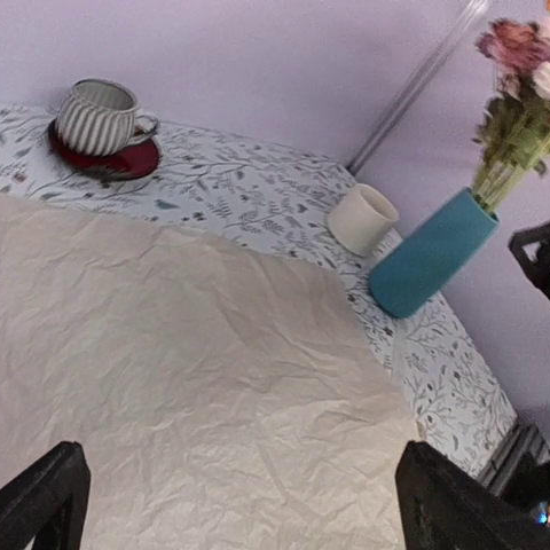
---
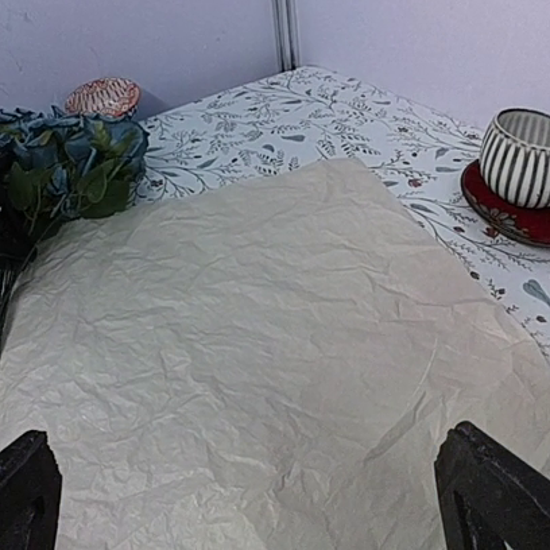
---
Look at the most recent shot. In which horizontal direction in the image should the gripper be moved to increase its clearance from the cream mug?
Left.

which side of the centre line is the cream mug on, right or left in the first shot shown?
Left.

